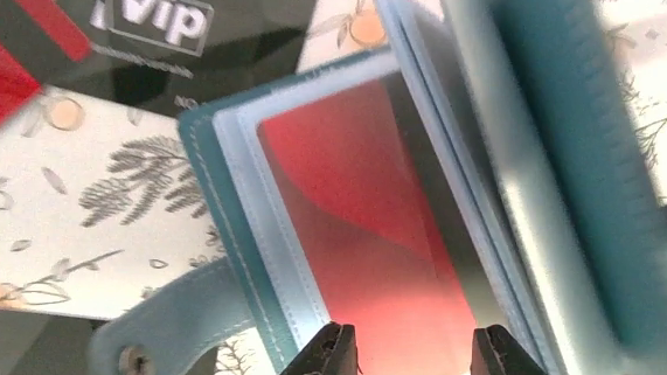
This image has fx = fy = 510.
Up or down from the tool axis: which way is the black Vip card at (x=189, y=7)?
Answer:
up
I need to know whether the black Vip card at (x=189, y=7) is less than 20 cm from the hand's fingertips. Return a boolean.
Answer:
true
